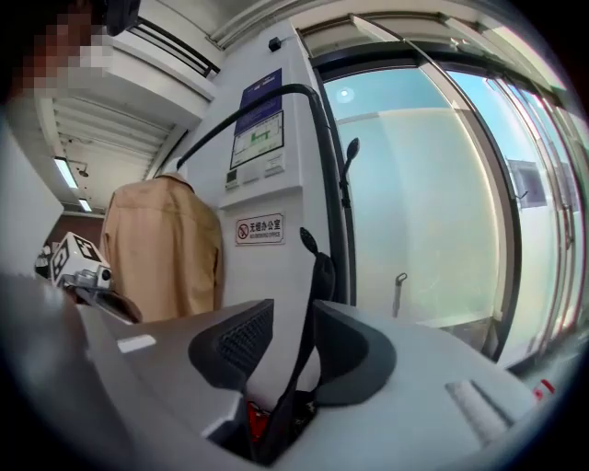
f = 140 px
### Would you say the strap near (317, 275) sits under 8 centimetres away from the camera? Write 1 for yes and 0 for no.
0

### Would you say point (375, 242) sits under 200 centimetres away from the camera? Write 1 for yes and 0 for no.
1

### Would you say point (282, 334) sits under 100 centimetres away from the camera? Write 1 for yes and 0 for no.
1

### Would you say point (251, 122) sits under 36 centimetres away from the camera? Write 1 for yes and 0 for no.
0

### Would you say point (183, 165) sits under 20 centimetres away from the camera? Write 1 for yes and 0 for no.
0

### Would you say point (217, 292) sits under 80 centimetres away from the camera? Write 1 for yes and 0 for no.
1

